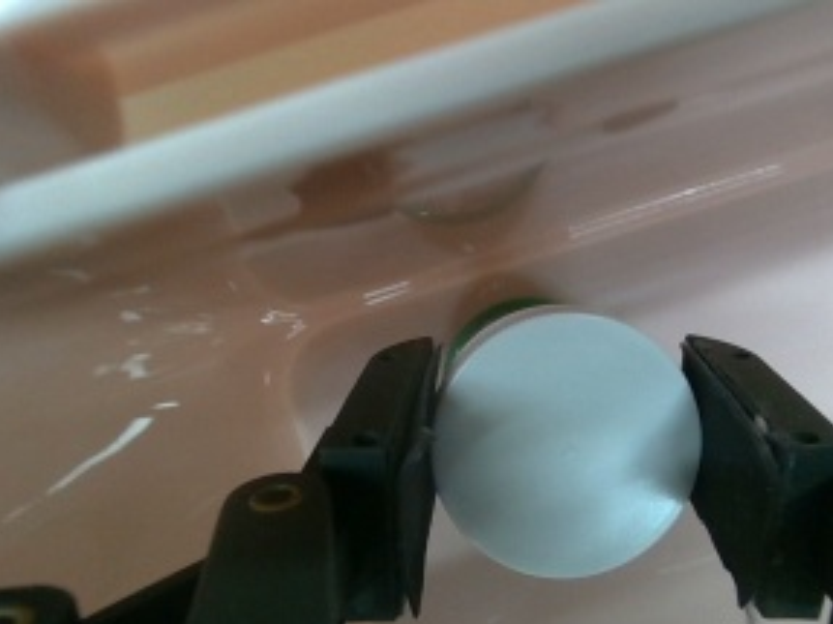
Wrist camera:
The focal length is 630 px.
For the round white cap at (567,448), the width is 0.04 m.
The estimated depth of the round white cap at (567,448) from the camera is 0.09 m.
